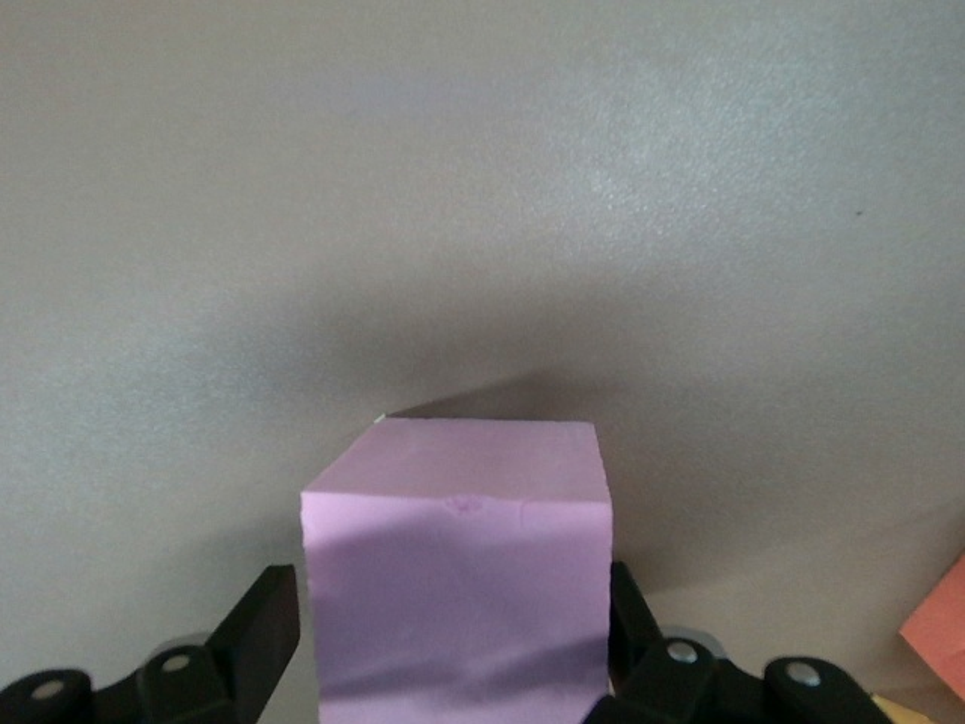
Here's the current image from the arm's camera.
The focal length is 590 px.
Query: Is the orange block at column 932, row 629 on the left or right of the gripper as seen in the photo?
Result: right
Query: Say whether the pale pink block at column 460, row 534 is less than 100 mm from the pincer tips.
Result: Yes
